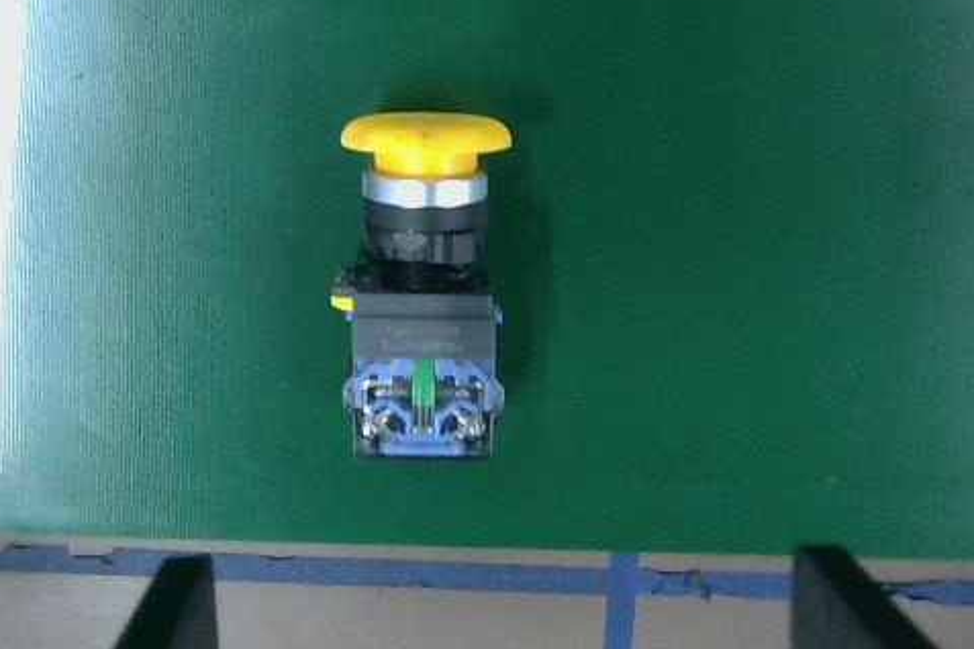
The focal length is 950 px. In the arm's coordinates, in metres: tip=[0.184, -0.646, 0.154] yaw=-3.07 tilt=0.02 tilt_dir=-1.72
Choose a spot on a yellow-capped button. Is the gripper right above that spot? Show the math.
Yellow-capped button: pixel (411, 145)
Spot straight below the gripper: (479, 459)
Offset right in the image ~ -0.014 m
Offset up in the image ~ 0.072 m
Image right, in the arm's axes = (cos(yaw), sin(yaw)) = (cos(-3.07), sin(-3.07)) = (-0.997, -0.072)
Image up, in the arm's axes = (-sin(yaw), cos(yaw)) = (0.072, -0.997)
Move = offset right * image right + offset up * image up = -0.014 * (-0.997, -0.072) + 0.072 * (0.072, -0.997) = (0.019, -0.071) m
Target = tip + move = (0.184, -0.646) + (0.019, -0.071) = (0.203, -0.717) m
Distance to move = sqrt(0.019**2 + (-0.071)**2) = 0.073 m
Lined up (within 0.02 m)? 0.073 >= 0.02, so no
